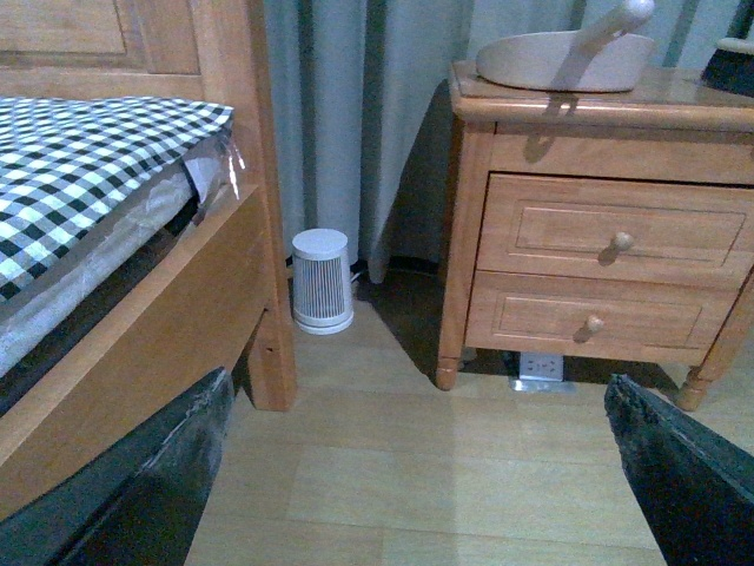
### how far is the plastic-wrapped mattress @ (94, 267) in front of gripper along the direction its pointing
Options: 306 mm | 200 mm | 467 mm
200 mm

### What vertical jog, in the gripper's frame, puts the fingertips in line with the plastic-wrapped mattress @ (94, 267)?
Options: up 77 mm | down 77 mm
down 77 mm

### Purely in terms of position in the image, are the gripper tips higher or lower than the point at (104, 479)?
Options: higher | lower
higher

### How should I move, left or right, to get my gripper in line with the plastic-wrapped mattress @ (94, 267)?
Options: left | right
left

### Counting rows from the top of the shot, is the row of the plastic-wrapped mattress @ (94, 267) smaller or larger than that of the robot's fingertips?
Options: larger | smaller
smaller

